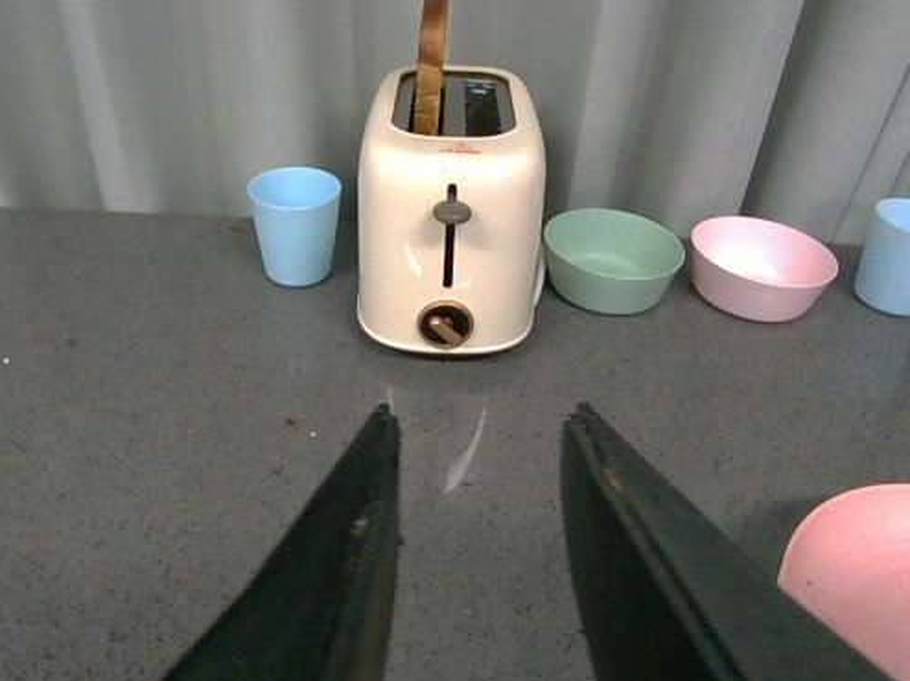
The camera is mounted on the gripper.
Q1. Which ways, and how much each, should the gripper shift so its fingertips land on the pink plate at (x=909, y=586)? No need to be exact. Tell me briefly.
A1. Shift 264 mm right, 275 mm down and 181 mm forward.

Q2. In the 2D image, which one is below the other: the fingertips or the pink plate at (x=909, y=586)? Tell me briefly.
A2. In the 2D image, the pink plate at (x=909, y=586) is below the fingertips.

